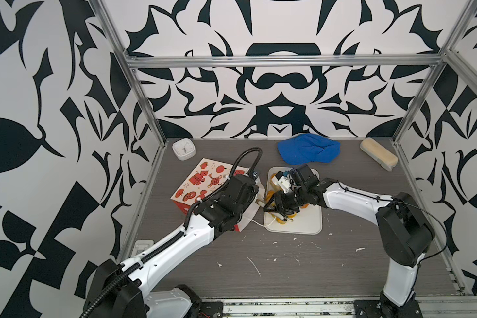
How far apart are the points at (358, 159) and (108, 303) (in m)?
1.053
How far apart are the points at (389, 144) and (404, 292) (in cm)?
80.1
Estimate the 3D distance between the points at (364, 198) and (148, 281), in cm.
47.1
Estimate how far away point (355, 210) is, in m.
0.598
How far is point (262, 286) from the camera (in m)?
0.812
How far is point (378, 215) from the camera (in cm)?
50.8
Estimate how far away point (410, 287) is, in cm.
59.8
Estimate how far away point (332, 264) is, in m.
0.852
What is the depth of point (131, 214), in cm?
102.1
